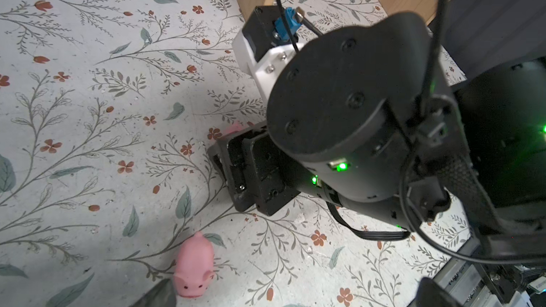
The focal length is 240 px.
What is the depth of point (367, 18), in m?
0.552
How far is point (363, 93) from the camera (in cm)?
8.9
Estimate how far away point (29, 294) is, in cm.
17.9
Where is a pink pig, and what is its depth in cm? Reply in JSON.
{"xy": [192, 277], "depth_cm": 20.1}
